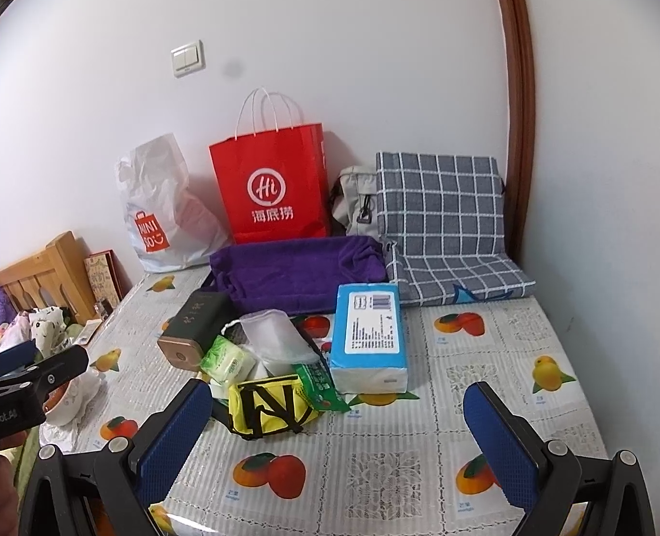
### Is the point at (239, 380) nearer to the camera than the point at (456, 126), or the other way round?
The point at (239, 380)

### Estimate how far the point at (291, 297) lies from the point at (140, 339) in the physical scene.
About 31.8 cm

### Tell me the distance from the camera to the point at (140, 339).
About 47.8 cm

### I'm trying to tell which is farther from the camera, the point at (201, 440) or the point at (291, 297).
The point at (291, 297)

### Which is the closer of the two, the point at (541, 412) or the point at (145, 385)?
The point at (541, 412)

